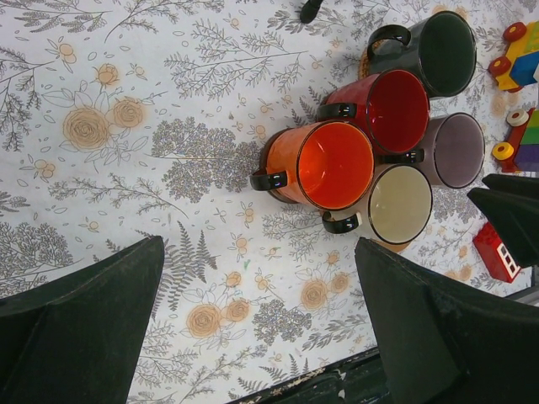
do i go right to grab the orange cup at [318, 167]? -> yes
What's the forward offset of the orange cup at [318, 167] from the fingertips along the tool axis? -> I'd say 207 millimetres.
